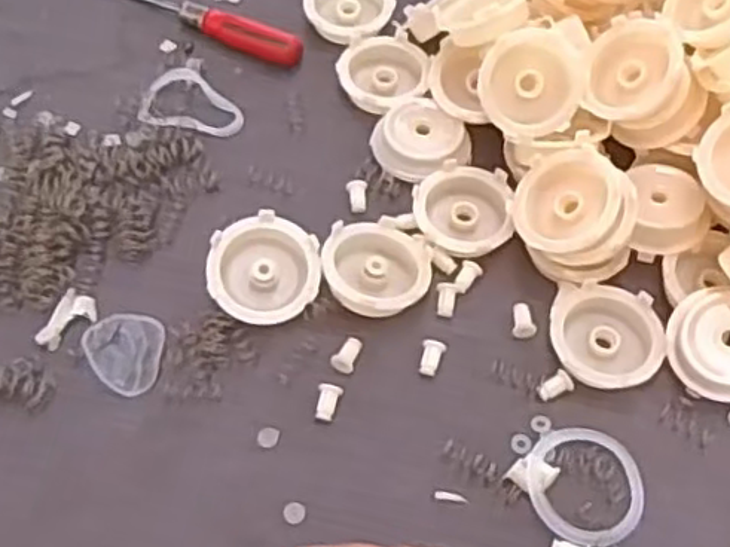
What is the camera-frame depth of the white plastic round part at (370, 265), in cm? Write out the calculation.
Edge pixels: (322, 272), (433, 272)
True size across the line of sight ~ 5.5 cm
Size in the image = 433 - 322 = 111 px
Focal length ~ 890 px
Distance = focal length * true size / size in the image = 890 * 5.5 / 111 = 44.1 cm
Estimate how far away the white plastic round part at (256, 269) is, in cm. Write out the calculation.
Edge pixels: (263, 210), (263, 328)
True size across the line of sight ~ 5.8 cm
Size in the image = 328 - 210 = 118 px
Distance = focal length * true size / size in the image = 890 * 5.8 / 118 = 43.7 cm
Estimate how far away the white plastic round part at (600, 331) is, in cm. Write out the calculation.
Edge pixels: (549, 339), (665, 339)
True size across the line of sight ~ 5.6 cm
Size in the image = 665 - 549 = 116 px
Distance = focal length * true size / size in the image = 890 * 5.6 / 116 = 43.0 cm
